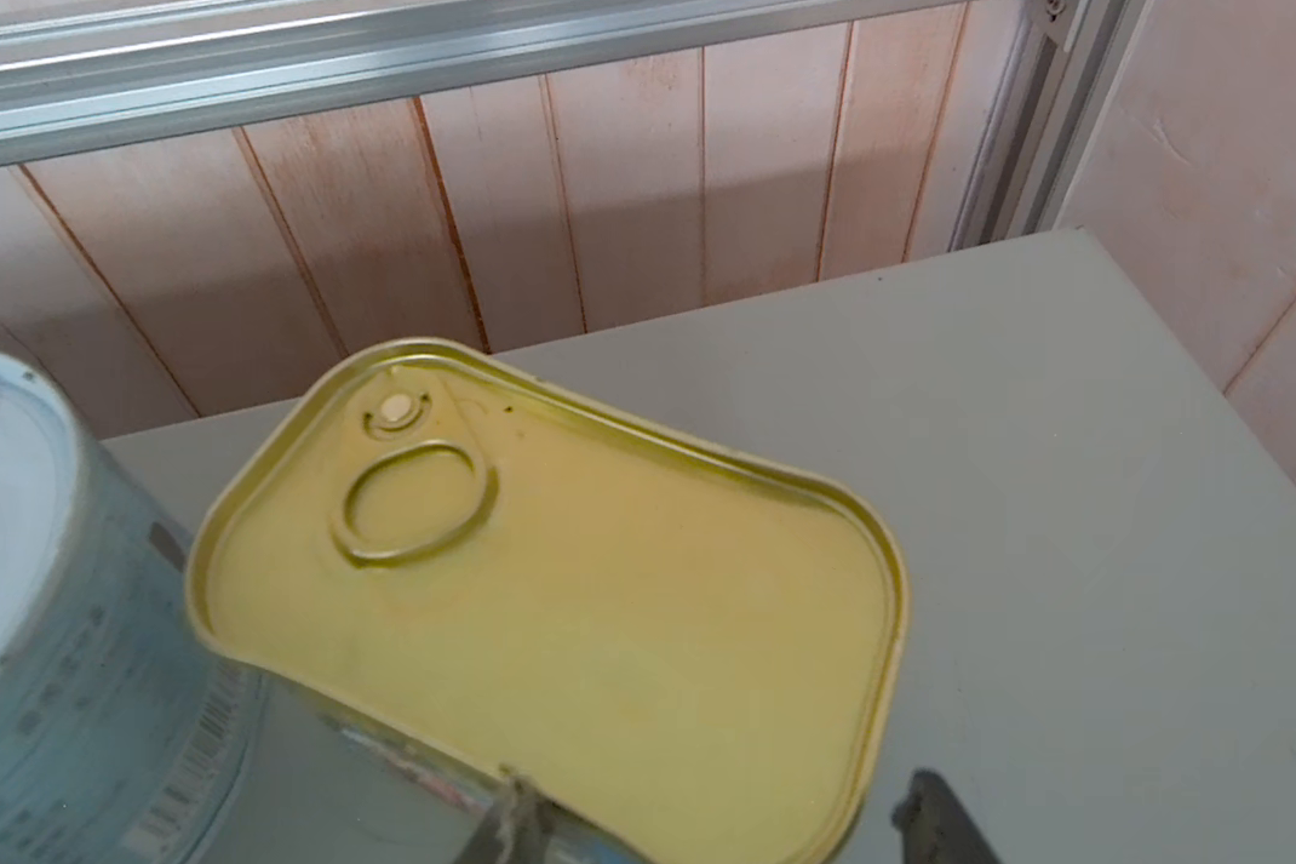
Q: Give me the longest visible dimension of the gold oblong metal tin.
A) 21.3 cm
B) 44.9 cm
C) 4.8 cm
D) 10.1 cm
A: D
